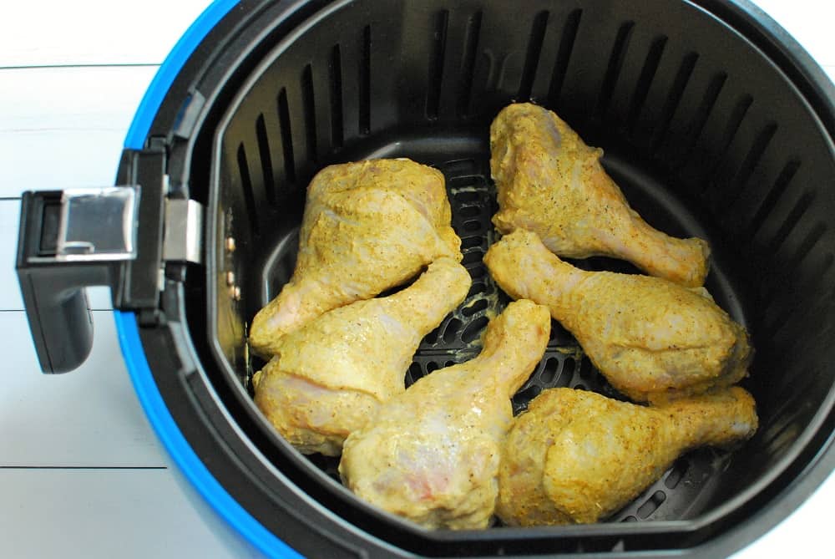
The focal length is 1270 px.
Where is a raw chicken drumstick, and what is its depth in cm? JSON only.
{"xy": [627, 322], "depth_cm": 54.3}
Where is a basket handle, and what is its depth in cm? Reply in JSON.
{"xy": [71, 263], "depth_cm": 45.1}
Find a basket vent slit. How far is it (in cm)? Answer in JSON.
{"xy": [365, 82], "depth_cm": 59.3}
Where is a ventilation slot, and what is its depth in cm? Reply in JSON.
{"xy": [437, 63], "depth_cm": 59.8}
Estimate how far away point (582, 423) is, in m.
0.517
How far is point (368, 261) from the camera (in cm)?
55.4
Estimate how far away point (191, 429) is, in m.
0.461
